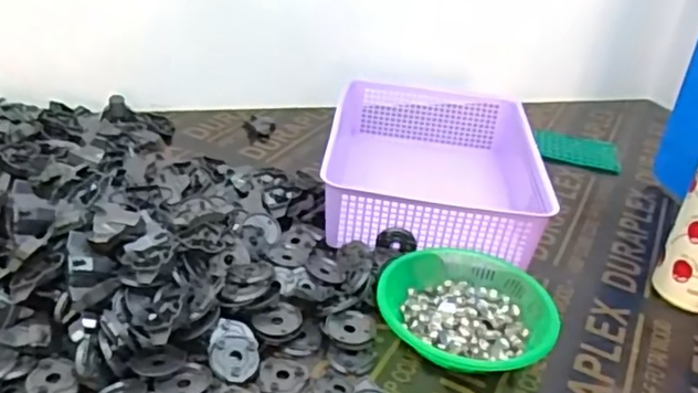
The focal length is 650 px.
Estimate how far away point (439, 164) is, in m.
0.77
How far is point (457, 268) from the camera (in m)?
0.58
